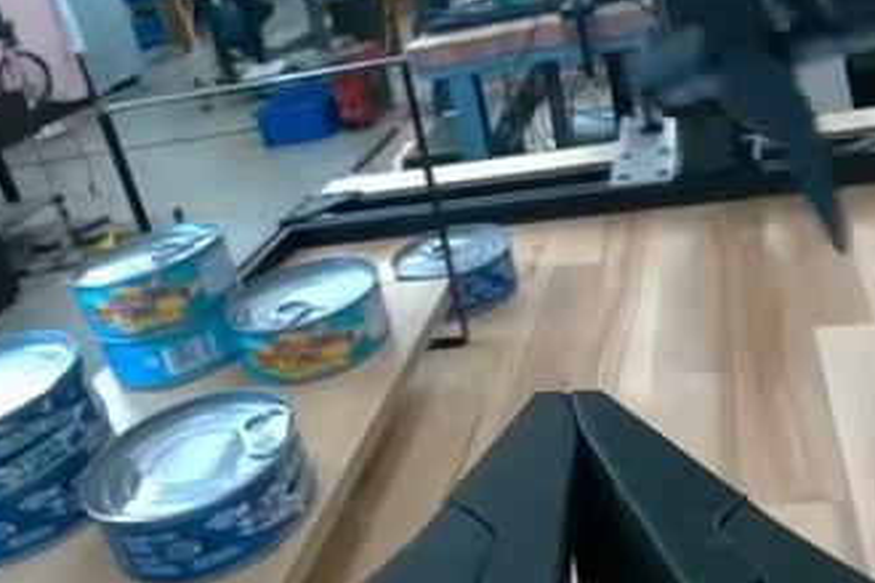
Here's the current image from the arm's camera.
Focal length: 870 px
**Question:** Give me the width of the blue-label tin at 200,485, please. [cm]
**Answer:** 7.5 cm.

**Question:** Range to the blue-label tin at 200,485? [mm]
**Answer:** 317 mm.

